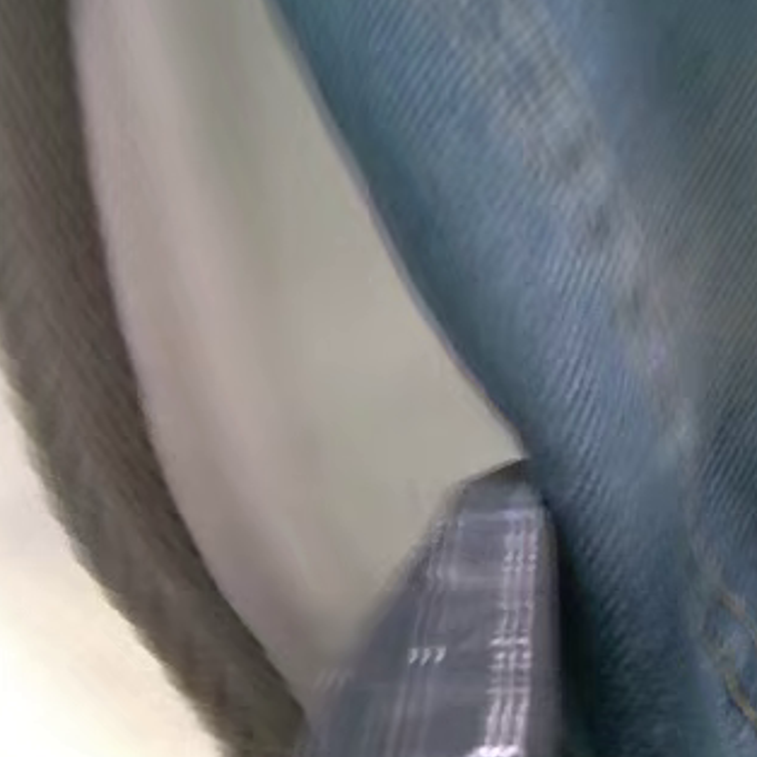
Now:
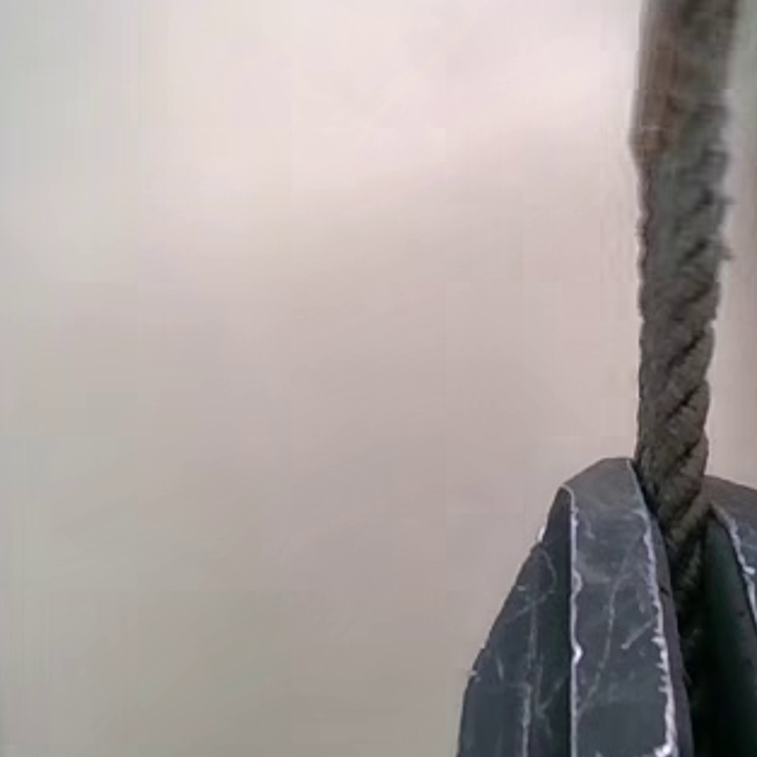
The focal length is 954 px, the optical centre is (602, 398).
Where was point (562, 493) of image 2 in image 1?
on the gripper
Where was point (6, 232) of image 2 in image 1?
out of view
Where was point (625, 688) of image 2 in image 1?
on the gripper
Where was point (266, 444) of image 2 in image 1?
out of view
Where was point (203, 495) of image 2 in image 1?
out of view
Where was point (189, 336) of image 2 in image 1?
out of view
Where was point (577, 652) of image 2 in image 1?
on the gripper
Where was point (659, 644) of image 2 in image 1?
on the gripper
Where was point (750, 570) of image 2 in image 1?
on the gripper
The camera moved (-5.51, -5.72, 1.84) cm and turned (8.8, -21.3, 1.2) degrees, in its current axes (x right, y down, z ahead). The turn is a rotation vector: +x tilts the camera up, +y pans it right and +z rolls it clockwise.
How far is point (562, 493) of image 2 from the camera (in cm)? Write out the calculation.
Same point in image 1: it moves with the camera, so can't triangulate
Estimated depth ≈ 8.4 cm
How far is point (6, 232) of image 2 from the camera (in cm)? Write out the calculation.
Same point in image 1: out of view, so can't triangulate
Estimated depth ≈ 18.2 cm
